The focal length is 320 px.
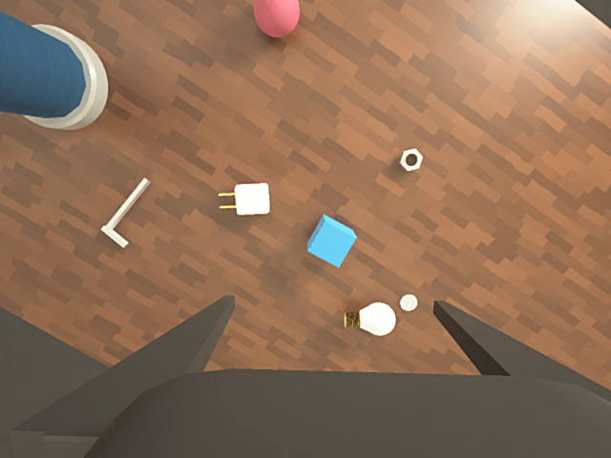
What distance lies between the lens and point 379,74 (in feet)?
1.011

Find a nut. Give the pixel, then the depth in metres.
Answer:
(416, 159), 0.317 metres

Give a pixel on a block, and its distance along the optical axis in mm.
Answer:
(331, 240), 307 mm

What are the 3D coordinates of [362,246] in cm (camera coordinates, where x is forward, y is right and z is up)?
(34.3, 6.1, -1.9)

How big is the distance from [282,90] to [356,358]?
302 mm

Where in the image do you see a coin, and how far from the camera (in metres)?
(409,302), 0.353 metres

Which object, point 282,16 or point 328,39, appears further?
point 328,39

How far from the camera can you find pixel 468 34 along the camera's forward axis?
299 mm

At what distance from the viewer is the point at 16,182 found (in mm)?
336

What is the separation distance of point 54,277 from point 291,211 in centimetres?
27.5

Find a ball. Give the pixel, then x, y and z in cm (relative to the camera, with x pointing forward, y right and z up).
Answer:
(277,16), at (26.7, -2.3, 17.7)

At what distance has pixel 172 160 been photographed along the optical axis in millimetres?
329

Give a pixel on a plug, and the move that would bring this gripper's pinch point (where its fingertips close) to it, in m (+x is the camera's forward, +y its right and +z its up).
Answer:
[250, 198], offset (0.197, -0.065, 0.058)

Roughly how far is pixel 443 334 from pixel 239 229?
0.843 feet

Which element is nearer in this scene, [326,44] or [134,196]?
[326,44]

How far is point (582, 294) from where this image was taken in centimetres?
34.9

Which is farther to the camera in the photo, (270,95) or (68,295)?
(68,295)

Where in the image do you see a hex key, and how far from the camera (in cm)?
[123,211], 33.4 cm

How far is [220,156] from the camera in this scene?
0.327m

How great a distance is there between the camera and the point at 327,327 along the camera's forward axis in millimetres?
363

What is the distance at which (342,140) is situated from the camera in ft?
1.054

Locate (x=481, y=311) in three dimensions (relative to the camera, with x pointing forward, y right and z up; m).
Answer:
(0.356, 0.196, -0.092)

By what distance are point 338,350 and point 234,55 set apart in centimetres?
33.0
